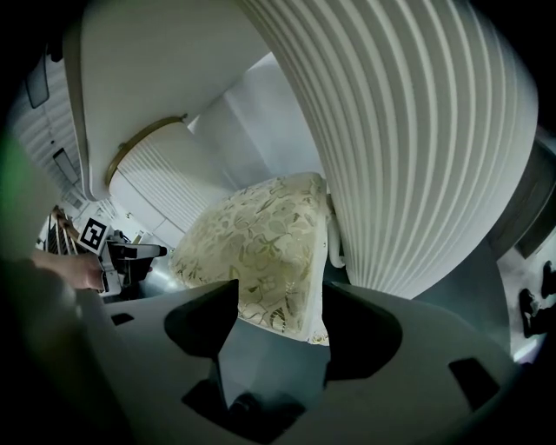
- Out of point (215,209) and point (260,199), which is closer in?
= point (260,199)
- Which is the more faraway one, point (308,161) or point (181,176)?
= point (308,161)
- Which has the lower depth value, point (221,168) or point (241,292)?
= point (241,292)
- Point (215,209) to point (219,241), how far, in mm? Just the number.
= 137
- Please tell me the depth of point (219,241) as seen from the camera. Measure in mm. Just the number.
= 187
